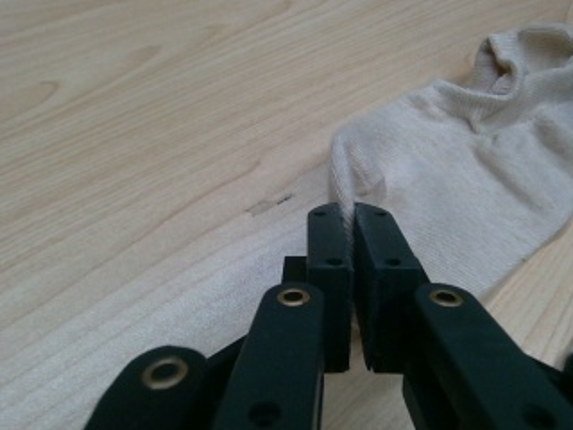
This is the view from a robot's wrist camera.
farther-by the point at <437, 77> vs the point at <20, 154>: 0.034 m
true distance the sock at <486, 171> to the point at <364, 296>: 0.104 m
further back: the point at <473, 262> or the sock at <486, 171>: the sock at <486, 171>
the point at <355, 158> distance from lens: 0.146 m
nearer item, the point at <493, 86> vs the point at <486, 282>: the point at <486, 282>
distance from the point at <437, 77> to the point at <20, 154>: 0.193 m
